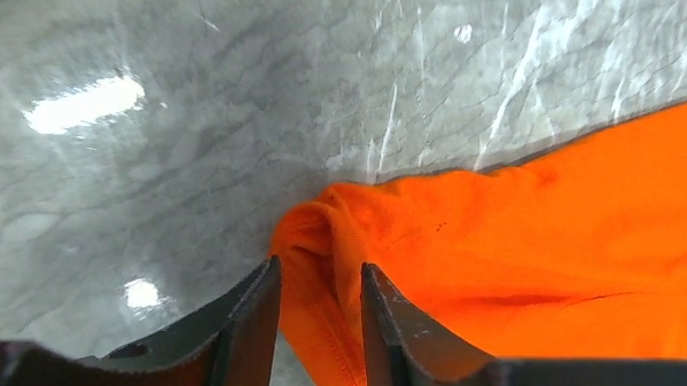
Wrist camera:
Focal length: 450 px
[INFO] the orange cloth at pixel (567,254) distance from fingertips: 4.8 in
